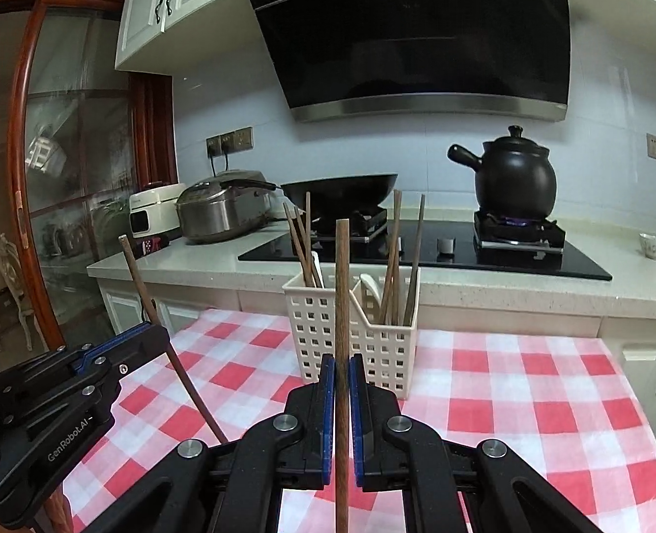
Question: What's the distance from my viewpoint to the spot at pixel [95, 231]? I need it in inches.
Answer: I'd say 42 inches.

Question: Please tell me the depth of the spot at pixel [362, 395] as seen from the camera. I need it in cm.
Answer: It's about 9 centimetres away.

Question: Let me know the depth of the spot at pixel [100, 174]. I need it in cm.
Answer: Estimated at 107 centimetres.

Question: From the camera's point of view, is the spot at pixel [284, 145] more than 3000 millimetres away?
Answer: Nope

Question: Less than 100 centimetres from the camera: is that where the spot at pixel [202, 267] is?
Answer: Yep

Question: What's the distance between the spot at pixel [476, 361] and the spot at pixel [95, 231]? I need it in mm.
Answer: Estimated: 1485 millimetres.

